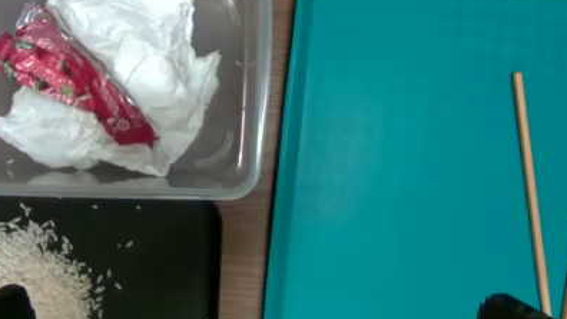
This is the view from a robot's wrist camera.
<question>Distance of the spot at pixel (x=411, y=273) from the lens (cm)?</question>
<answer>about 40.2 centimeters</answer>
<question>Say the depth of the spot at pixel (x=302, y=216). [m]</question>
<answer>about 0.393 meters</answer>
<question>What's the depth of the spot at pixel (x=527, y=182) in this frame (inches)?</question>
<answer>about 16.1 inches</answer>
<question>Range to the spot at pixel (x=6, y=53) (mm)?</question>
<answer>about 327 millimeters</answer>
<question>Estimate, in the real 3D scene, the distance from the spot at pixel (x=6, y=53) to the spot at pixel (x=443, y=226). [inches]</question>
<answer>about 14.6 inches</answer>
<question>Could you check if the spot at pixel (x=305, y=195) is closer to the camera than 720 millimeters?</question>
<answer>yes</answer>
